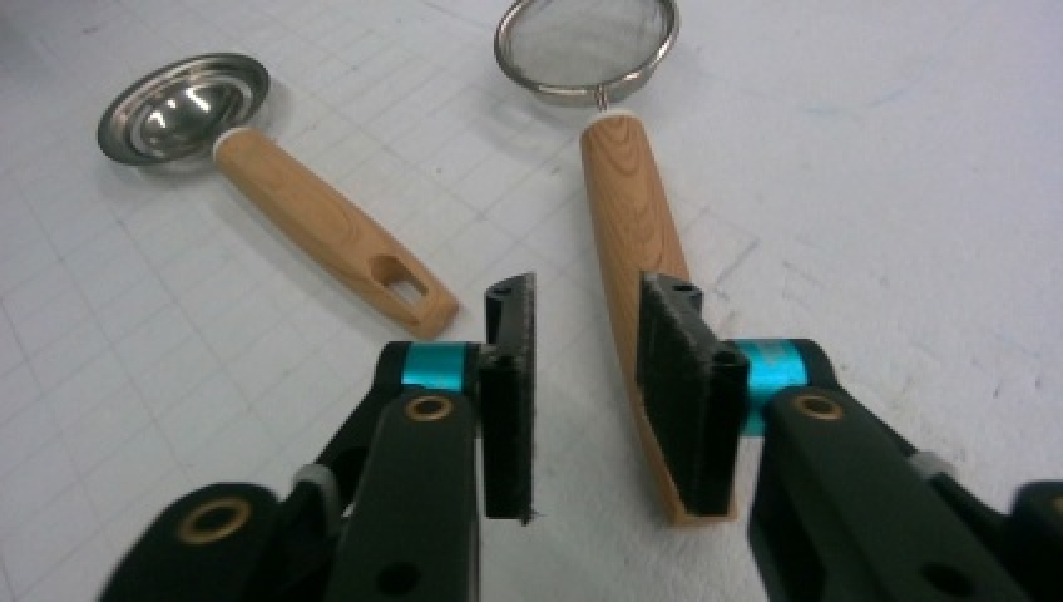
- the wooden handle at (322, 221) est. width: 2.2 centimeters
